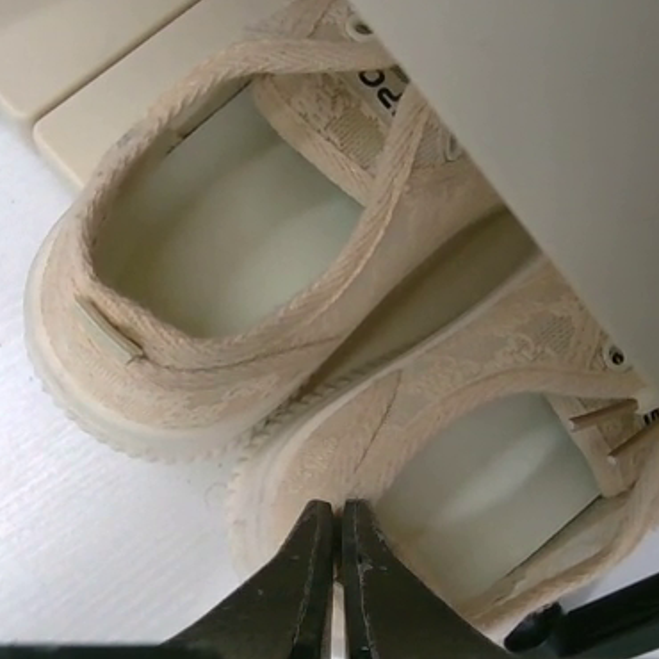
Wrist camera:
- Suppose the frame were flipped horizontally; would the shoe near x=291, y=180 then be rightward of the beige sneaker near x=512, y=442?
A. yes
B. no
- A
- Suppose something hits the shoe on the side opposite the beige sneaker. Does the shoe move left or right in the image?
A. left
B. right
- B
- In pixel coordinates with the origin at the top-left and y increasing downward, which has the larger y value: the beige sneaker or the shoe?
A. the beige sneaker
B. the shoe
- A
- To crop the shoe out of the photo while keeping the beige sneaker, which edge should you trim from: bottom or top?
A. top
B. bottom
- A
